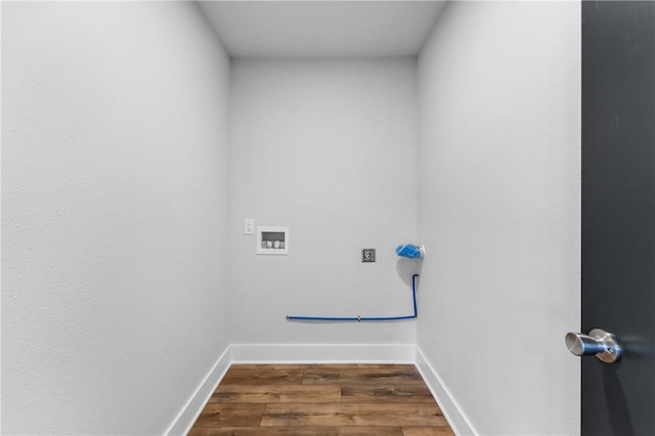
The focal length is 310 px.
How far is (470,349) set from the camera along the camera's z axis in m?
1.57

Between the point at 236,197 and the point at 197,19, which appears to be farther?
the point at 236,197

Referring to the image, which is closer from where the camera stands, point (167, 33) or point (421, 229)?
point (167, 33)

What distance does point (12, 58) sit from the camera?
0.77 metres

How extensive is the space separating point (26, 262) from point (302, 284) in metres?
1.85

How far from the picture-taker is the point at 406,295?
8.28 ft

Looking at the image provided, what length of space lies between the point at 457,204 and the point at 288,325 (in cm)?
163

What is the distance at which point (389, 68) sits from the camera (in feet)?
8.21

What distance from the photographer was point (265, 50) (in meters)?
2.39

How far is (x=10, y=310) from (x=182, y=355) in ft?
3.45

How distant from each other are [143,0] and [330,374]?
245 centimetres

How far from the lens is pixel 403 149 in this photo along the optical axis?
8.27 ft

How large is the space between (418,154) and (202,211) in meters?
1.69

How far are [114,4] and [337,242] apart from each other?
6.26ft

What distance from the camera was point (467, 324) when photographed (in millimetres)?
1608

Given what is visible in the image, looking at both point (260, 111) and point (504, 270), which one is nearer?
point (504, 270)

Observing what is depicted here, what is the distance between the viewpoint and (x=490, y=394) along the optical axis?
1366 mm

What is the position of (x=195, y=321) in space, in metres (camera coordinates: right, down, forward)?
(-0.79, 0.63, 1.86)

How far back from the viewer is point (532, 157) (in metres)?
1.08

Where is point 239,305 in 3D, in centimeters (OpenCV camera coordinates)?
(-71, 71, 251)

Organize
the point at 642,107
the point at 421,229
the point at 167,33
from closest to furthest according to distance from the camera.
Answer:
the point at 642,107 → the point at 167,33 → the point at 421,229

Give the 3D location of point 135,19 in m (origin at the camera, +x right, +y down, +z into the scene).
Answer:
(-0.78, -0.80, 1.25)

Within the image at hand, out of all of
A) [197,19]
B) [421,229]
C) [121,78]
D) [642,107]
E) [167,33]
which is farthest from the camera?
[421,229]
